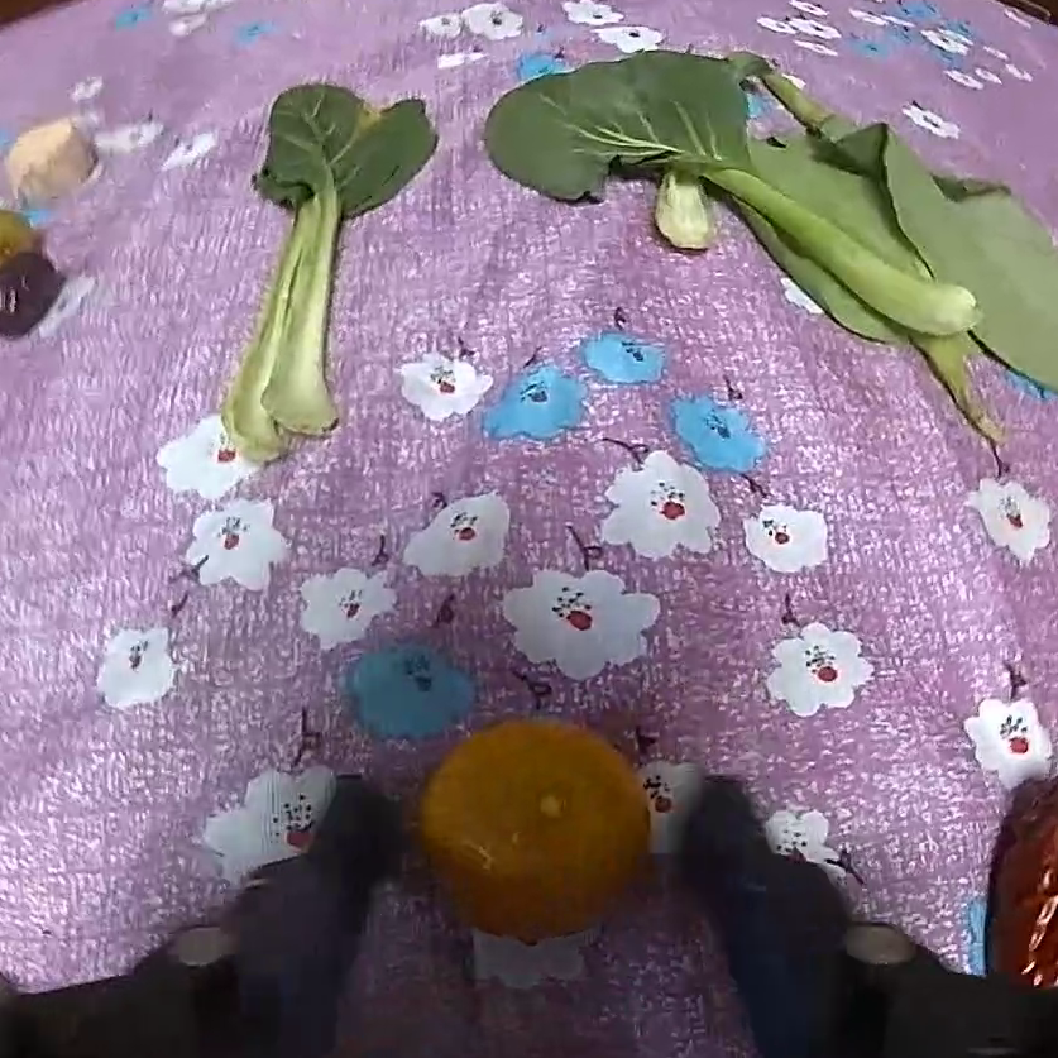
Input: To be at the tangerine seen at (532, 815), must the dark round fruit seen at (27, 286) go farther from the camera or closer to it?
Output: closer
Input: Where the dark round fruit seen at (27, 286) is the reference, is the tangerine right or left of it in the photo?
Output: right
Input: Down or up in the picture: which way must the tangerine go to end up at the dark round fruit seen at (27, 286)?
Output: up
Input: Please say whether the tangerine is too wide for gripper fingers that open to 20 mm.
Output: yep
